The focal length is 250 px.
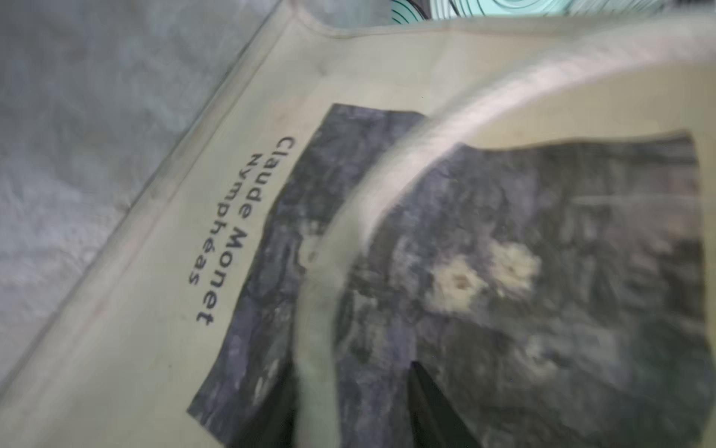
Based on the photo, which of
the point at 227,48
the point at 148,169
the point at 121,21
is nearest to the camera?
the point at 121,21

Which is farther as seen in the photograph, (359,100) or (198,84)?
(198,84)

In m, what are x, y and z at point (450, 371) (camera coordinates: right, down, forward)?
(0.039, 0.052, 0.099)

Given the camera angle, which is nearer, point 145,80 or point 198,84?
point 145,80

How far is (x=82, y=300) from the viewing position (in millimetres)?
131

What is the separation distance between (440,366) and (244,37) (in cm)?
22.4

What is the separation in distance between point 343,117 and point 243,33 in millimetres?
112

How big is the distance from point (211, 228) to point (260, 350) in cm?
7.0

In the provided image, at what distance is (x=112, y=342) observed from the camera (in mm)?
128

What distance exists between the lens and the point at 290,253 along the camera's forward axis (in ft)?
0.387

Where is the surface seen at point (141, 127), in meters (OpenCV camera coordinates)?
(-0.117, -0.053, 0.138)

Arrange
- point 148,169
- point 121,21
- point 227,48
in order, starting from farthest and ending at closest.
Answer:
1. point 227,48
2. point 148,169
3. point 121,21

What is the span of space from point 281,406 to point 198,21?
196 millimetres

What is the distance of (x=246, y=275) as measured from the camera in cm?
12.1

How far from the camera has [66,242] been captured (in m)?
0.122

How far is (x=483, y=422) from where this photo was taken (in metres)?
0.090

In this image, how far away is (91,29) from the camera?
0.113 meters

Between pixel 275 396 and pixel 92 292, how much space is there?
131mm

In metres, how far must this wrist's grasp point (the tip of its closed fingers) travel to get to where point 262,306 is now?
0.048

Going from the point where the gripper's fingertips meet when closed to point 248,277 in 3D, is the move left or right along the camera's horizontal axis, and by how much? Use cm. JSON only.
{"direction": "left", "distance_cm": 4.9}

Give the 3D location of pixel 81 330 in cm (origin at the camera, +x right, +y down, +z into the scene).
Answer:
(-14.2, 4.9, 13.0)

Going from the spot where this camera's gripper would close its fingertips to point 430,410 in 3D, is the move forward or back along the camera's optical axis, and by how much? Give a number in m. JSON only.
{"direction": "back", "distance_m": 0.025}

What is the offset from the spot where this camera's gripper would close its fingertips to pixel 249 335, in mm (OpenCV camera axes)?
(-44, -8, 16)

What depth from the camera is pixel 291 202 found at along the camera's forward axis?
12.7 centimetres

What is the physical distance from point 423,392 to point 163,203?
167mm

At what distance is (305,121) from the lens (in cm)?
14.4
